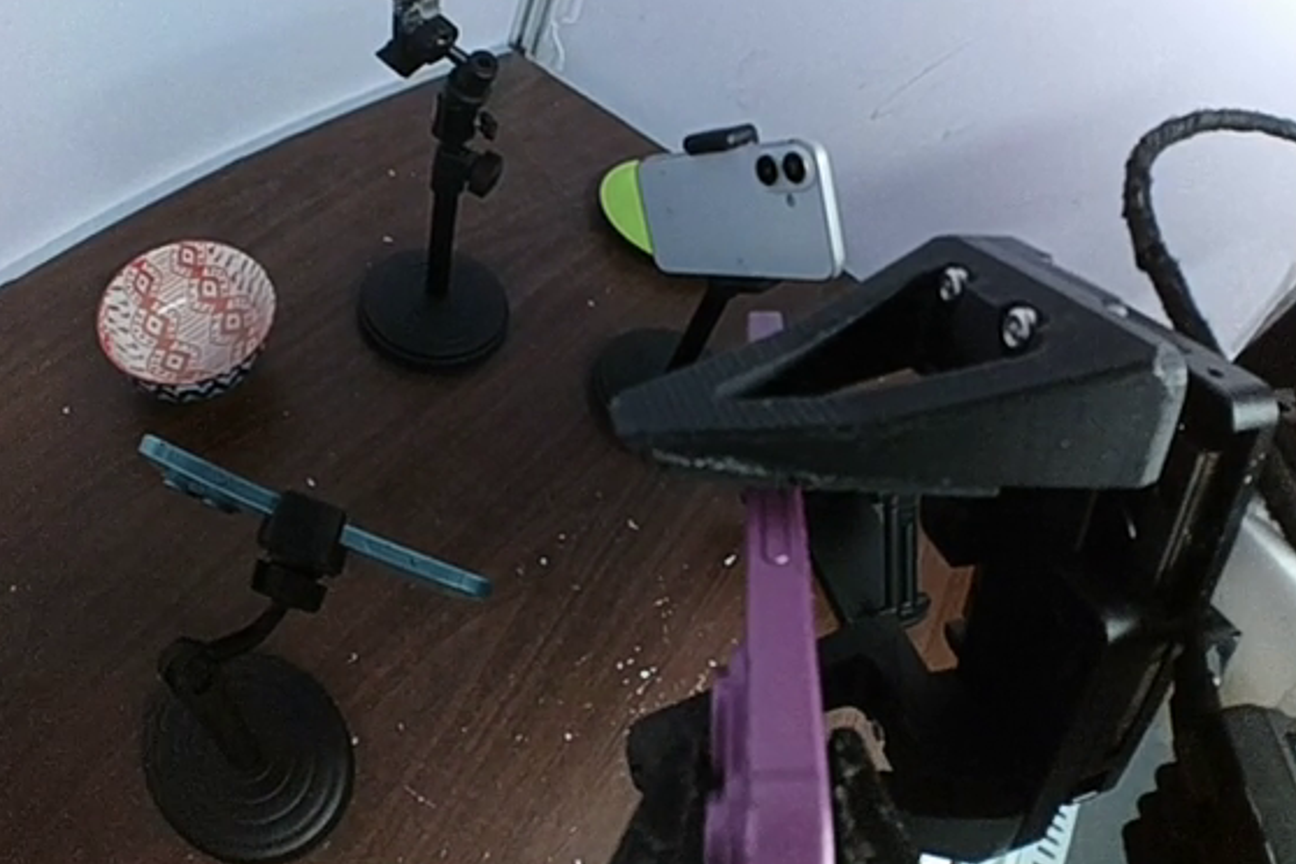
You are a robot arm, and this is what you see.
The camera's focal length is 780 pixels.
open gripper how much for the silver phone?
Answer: 2.7 inches
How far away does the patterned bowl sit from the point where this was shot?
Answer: 16.7 inches
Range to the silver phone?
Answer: 15.6 inches
